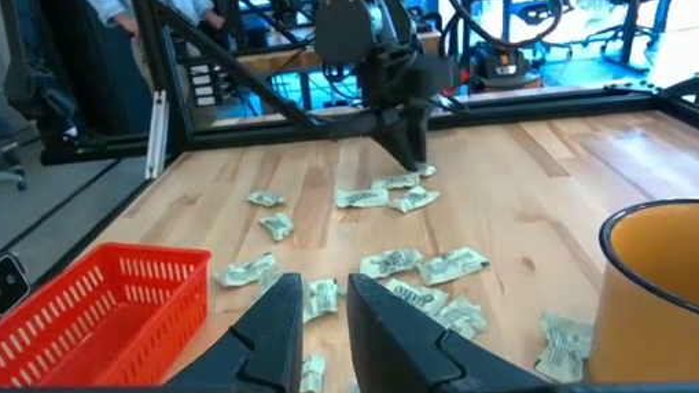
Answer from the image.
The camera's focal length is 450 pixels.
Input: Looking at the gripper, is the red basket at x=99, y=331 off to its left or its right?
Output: left
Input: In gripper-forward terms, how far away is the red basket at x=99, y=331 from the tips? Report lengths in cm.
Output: 21.1
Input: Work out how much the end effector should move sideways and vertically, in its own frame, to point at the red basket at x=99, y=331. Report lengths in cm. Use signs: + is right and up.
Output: [-16.5, -15.4]
